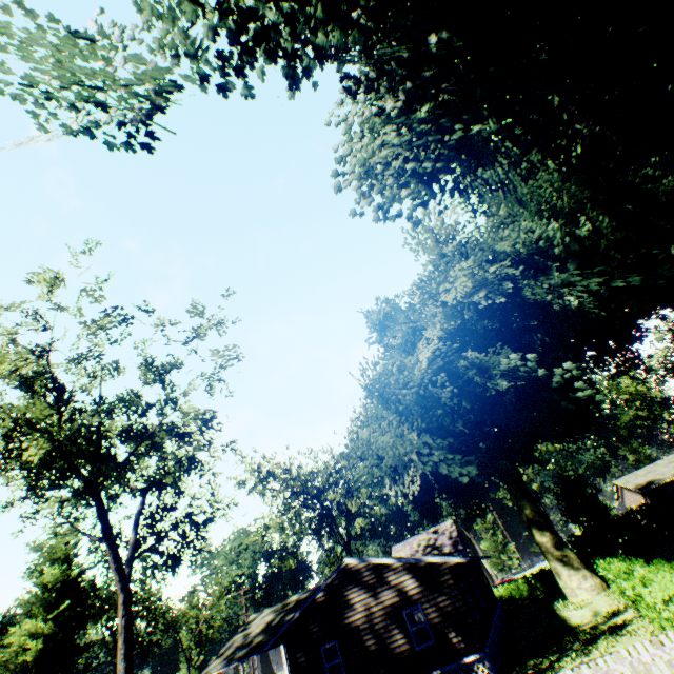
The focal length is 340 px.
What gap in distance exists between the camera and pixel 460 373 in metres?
22.6

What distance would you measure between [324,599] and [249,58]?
24.2m

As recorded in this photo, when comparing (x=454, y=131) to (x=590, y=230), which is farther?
(x=590, y=230)

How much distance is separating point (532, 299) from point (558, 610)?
19310 mm

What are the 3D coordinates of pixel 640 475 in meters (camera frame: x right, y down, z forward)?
(40.01, 18.24, 44.38)

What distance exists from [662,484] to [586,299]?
1394 inches

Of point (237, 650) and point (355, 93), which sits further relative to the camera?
point (237, 650)

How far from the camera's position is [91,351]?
628 inches

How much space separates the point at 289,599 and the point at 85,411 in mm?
19776

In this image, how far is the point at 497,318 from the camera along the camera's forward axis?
23000mm

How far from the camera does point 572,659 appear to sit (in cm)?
1376

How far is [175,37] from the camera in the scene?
7270 mm

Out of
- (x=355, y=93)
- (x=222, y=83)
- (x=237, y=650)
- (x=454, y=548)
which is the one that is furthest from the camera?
(x=454, y=548)

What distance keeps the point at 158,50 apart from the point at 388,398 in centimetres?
1878

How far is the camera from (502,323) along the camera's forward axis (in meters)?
22.4

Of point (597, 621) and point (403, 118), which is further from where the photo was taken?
point (597, 621)

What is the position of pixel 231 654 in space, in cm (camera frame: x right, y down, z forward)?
(-636, 1909, 2027)

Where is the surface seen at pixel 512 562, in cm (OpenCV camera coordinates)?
(3766, 4851, 7238)

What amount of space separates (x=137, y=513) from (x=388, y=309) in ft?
80.0

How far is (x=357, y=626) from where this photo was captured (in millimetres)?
18078

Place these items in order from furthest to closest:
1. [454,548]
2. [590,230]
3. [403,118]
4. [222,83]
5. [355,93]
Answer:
[454,548]
[590,230]
[355,93]
[403,118]
[222,83]

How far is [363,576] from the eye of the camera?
19094 mm

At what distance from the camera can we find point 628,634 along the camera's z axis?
1382cm
